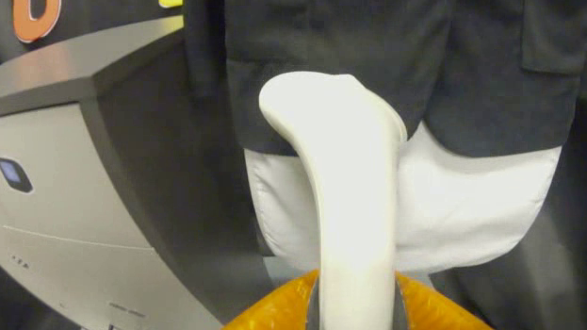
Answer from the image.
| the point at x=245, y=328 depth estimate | 9.4 centimetres |
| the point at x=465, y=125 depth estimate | 22.6 centimetres |
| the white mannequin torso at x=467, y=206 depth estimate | 26.9 centimetres |
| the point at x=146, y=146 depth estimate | 21.1 centimetres |
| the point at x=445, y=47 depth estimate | 20.6 centimetres |
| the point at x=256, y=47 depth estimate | 22.5 centimetres |
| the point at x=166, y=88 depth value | 23.3 centimetres |
